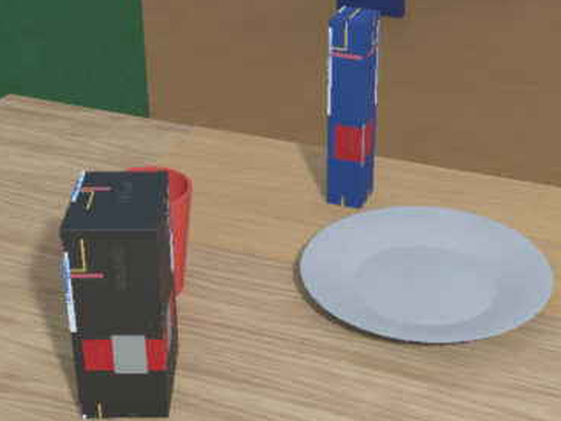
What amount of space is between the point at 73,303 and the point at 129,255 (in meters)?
0.06

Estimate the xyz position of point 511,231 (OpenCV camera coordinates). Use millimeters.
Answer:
(219, 20, 1011)

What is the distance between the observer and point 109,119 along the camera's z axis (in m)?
1.29

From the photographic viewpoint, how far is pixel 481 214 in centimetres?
108.2

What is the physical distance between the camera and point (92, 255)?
2.443 feet

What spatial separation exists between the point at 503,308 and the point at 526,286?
36mm

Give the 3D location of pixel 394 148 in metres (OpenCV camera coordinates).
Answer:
(0.308, -0.168, 2.875)

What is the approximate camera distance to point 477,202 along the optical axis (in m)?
1.10

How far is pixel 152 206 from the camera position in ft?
2.50

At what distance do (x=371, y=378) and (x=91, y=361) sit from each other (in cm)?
22.2

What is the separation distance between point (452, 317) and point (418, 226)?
5.54 inches

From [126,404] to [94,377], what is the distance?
0.03 metres

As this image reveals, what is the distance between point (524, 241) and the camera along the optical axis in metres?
0.99

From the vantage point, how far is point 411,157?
9.272ft

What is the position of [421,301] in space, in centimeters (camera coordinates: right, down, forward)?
(12.4, 8.0, 94.0)

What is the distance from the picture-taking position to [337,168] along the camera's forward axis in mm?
1079

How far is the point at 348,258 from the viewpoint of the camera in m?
0.99
